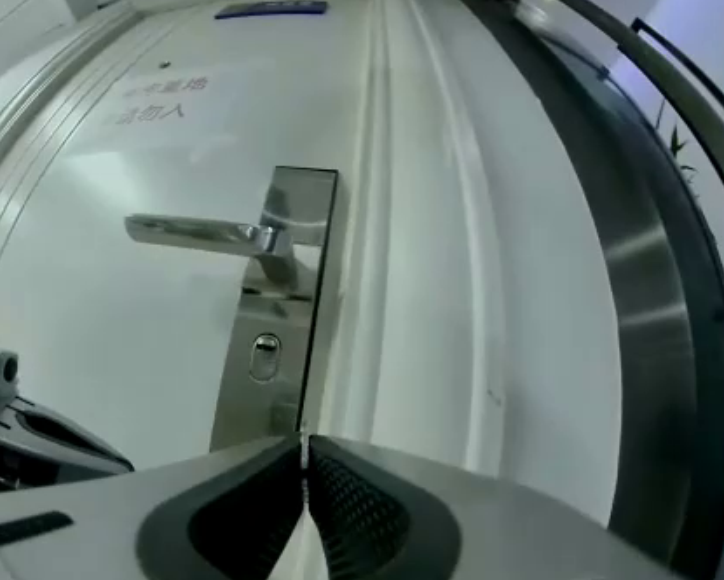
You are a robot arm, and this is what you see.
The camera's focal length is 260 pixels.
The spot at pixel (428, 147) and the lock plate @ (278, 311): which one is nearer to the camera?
the lock plate @ (278, 311)
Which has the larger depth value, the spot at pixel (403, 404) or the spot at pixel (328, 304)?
the spot at pixel (328, 304)
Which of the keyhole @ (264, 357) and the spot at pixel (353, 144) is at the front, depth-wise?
the keyhole @ (264, 357)
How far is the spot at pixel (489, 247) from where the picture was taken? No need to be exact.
20 cm
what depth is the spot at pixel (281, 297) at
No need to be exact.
20 cm
